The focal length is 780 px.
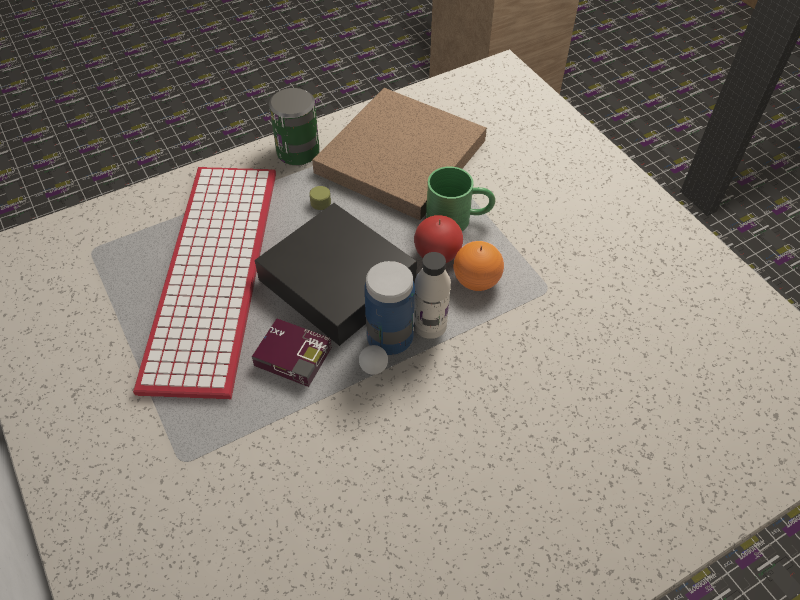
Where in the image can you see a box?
(398, 150)

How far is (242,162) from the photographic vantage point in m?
1.322

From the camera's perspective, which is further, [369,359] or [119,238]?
[119,238]

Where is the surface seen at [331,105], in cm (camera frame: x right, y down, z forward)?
(-25.3, -71.8, 286.5)

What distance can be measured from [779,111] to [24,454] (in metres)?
2.794

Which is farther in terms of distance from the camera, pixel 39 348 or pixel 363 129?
pixel 363 129

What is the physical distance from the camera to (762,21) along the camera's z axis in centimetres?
205.3

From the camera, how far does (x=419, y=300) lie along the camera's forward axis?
104.3cm

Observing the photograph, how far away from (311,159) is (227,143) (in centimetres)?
152.6

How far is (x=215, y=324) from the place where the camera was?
1094 mm

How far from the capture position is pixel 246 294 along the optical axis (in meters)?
1.130

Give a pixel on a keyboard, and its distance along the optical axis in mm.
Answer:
(208, 287), 1134 mm

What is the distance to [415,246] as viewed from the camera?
3.823ft

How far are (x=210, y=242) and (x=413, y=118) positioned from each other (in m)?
0.418

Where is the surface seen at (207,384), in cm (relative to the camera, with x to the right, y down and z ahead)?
(-25.6, 11.3, 103.4)

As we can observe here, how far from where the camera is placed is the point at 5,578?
77.7 cm

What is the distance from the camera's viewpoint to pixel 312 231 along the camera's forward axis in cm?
116.0

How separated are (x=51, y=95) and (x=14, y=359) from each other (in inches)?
84.36

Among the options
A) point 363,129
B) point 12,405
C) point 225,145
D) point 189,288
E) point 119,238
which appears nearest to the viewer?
point 12,405
